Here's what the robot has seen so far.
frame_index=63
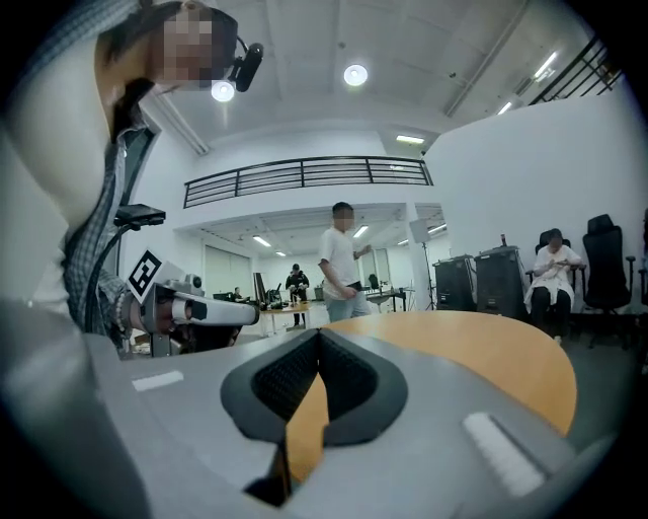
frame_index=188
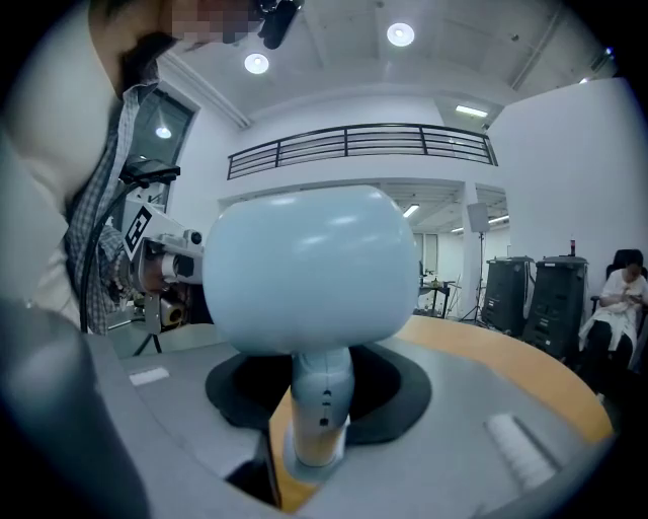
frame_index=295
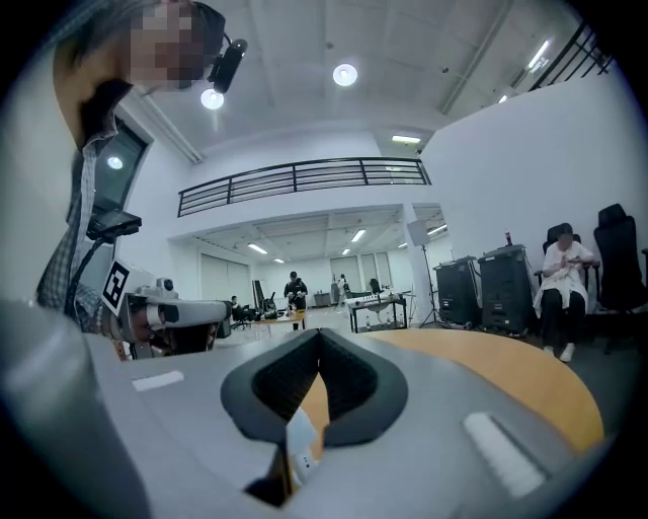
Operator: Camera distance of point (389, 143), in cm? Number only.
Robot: 333
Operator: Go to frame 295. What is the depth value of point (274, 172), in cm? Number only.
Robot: 260
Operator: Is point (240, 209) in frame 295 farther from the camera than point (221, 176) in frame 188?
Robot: No.
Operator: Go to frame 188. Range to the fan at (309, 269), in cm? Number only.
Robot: 6
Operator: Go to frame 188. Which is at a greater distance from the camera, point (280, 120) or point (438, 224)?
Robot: point (438, 224)
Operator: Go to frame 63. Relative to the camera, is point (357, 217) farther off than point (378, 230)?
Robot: No.
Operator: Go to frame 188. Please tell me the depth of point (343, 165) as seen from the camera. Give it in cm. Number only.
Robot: 214
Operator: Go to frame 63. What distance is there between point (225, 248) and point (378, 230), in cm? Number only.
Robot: 454
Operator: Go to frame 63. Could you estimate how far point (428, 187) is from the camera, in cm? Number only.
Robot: 261
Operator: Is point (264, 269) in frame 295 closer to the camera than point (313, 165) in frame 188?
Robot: No.
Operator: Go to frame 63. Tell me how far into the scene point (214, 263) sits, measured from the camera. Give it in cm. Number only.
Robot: 364
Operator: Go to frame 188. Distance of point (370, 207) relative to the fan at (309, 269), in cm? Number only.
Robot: 4
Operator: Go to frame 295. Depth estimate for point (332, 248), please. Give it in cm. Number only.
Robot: 516
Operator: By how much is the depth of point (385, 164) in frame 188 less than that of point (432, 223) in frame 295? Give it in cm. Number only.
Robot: 194
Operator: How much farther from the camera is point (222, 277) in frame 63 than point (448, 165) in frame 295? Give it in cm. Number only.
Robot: 194
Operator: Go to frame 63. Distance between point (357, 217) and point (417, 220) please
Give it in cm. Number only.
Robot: 165
